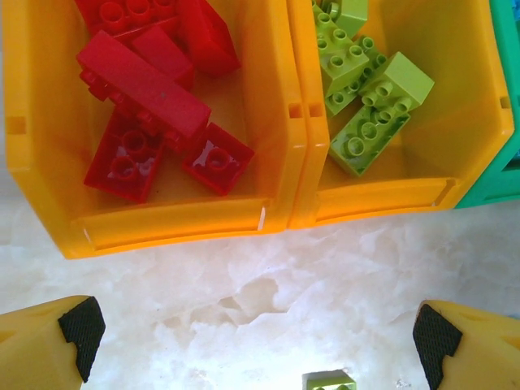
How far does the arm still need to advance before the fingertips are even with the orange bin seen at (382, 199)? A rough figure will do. 11 centimetres
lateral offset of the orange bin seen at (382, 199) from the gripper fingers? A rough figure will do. 8 centimetres to the right
